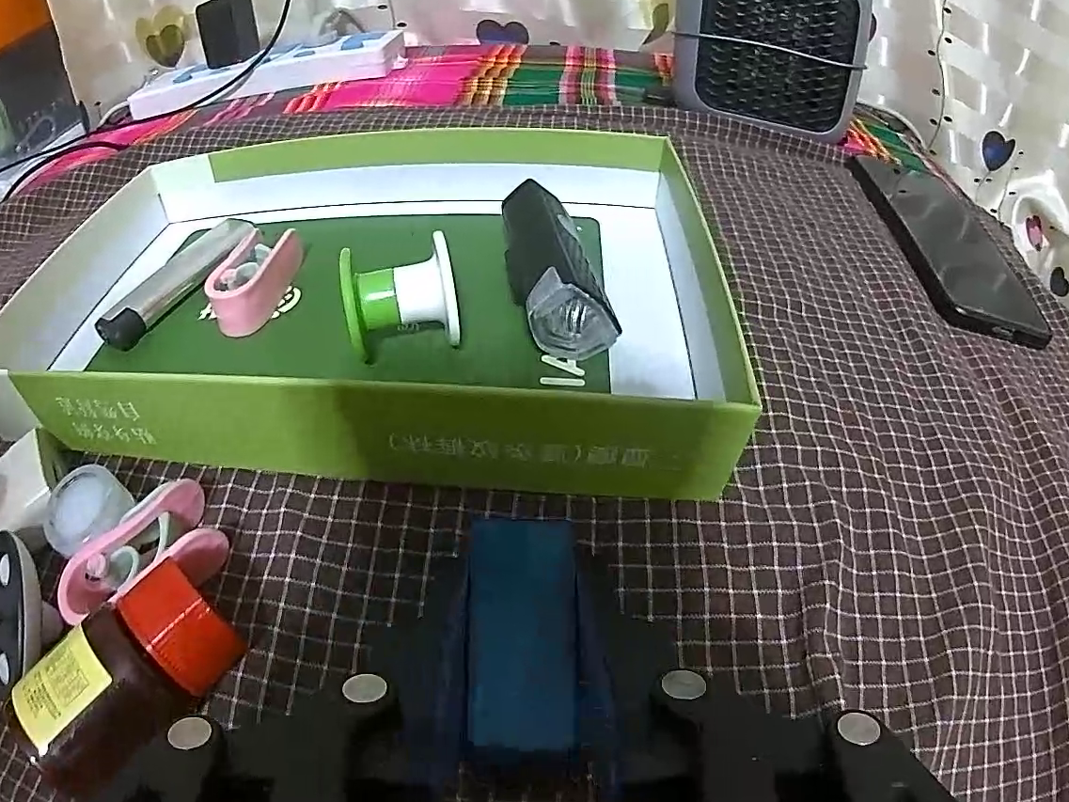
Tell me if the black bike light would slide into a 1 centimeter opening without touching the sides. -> No.
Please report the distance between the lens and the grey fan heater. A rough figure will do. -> 25 centimeters.
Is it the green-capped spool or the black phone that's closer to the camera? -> The green-capped spool.
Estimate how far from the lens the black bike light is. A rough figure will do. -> 15 centimeters.
